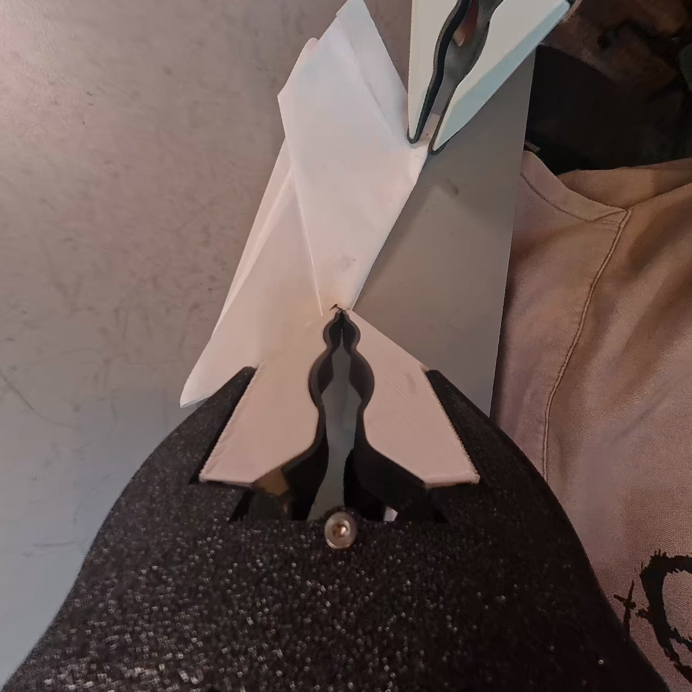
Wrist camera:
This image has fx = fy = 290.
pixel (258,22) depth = 138 mm
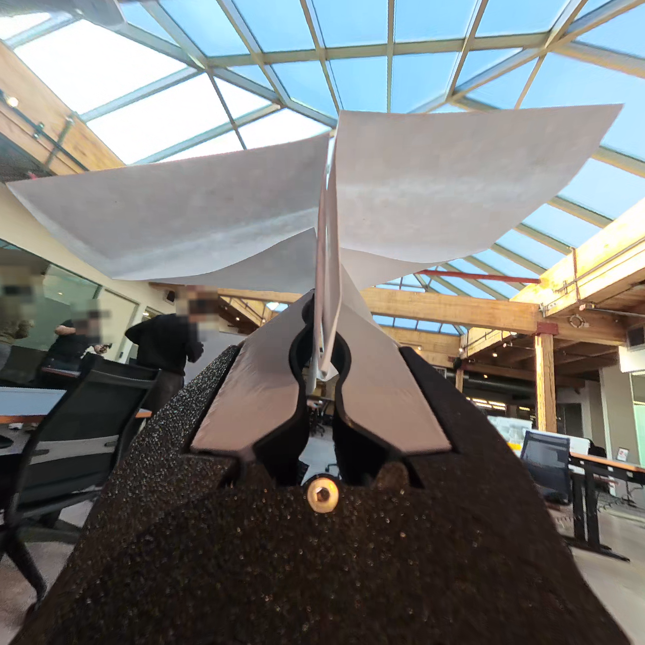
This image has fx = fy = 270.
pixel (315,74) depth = 3770 mm
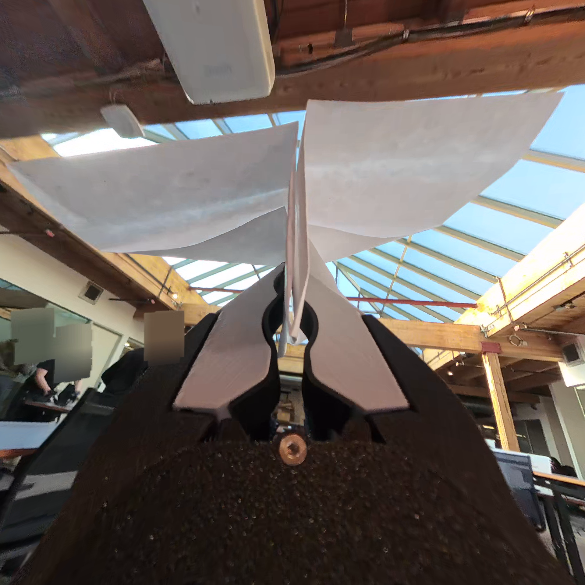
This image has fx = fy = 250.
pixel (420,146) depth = 81 mm
